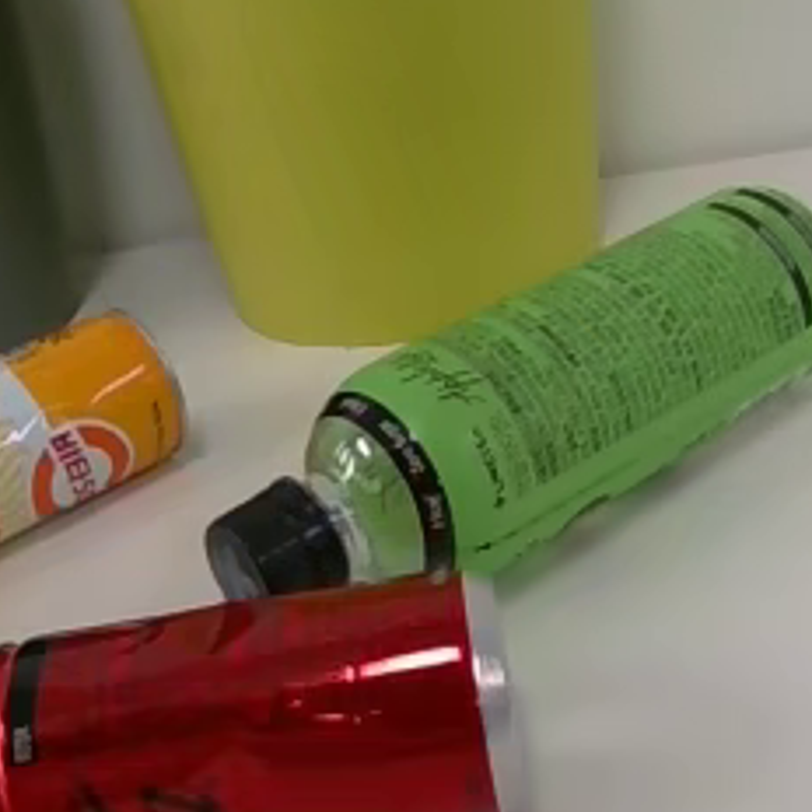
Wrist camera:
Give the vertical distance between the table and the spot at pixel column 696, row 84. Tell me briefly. It's 0.04 m up.
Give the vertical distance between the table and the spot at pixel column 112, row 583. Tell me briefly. Its height is 0.00 m.
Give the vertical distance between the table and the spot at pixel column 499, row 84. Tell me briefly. Its height is 0.09 m.
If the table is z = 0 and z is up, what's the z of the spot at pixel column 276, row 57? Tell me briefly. It's 0.11 m up.
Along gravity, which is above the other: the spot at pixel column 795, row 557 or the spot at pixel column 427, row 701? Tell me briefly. The spot at pixel column 427, row 701 is higher.
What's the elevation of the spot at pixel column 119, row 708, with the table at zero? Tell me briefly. Its height is 0.05 m.
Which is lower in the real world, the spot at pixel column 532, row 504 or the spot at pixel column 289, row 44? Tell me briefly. The spot at pixel column 532, row 504 is lower.
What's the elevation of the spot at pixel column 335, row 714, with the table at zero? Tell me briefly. It's 0.04 m up.
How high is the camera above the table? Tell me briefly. It's 0.20 m up.
